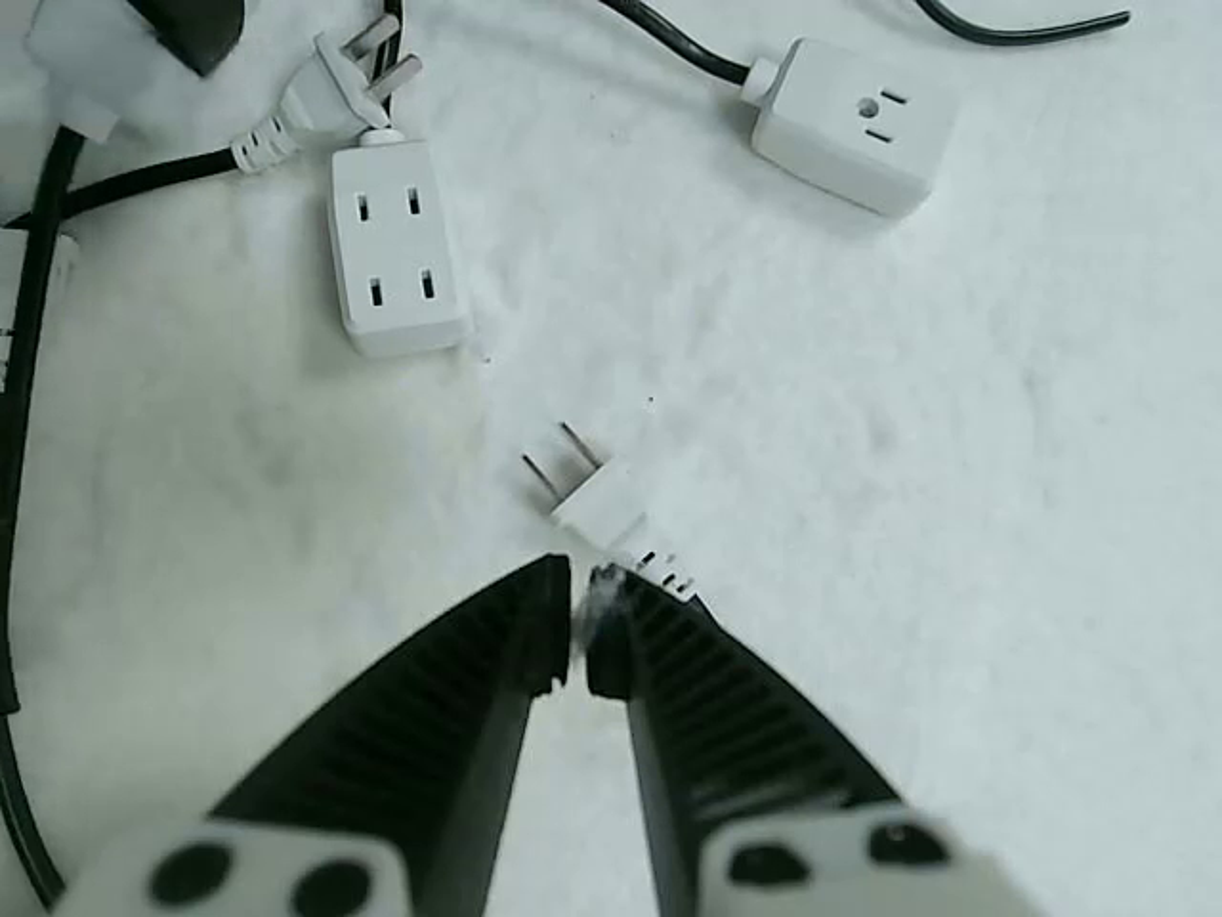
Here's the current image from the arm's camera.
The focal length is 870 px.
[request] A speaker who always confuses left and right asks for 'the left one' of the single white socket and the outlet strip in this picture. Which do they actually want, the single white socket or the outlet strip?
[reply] The single white socket.
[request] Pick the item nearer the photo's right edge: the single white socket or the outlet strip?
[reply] The single white socket.
